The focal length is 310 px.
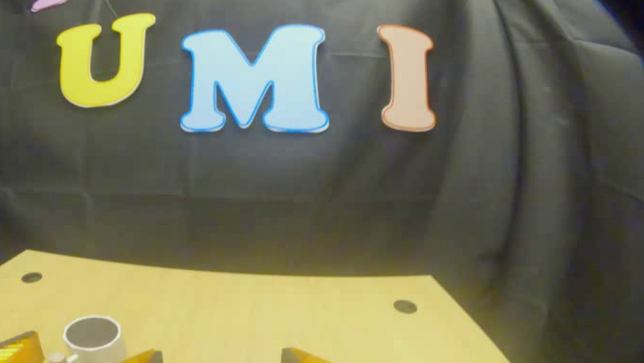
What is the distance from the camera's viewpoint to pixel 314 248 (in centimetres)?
78.2

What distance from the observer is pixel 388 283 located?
70.1cm

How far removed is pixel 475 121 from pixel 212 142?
0.727 m

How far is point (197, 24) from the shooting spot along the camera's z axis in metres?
0.677

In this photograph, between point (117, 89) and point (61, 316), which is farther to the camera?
point (117, 89)

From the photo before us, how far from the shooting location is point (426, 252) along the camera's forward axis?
0.806 meters

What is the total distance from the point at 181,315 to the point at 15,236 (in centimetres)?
76.9

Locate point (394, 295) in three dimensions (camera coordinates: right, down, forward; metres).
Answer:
(0.181, 0.280, 0.646)

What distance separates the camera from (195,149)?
721 millimetres

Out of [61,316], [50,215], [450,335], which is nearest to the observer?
[61,316]

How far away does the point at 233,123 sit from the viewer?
2.377 ft

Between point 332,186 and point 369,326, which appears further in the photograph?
point 332,186

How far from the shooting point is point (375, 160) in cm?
76.6

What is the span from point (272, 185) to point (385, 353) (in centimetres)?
50.4

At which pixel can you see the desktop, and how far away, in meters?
(282,325), 0.496 meters

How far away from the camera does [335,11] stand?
2.404 feet

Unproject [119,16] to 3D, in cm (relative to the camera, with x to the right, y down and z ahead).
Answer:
(-51.7, -57.7, 62.4)

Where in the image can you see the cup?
(94, 341)

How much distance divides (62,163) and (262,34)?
0.698 meters
